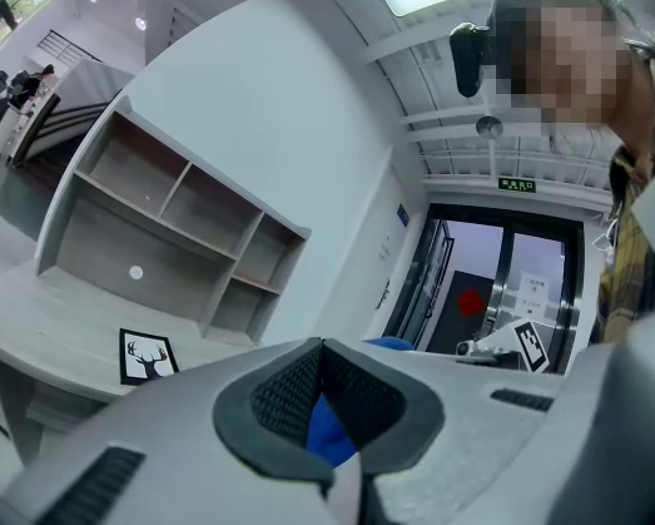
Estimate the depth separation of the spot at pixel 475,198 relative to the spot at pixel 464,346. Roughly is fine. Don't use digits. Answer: one hundred seventy-nine centimetres
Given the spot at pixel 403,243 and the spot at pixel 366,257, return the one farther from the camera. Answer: the spot at pixel 403,243
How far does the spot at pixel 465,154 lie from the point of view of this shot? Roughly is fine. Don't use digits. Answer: one hundred sixty-three centimetres
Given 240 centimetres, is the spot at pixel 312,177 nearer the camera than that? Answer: yes
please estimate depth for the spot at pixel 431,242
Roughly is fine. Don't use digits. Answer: two hundred thirty-nine centimetres
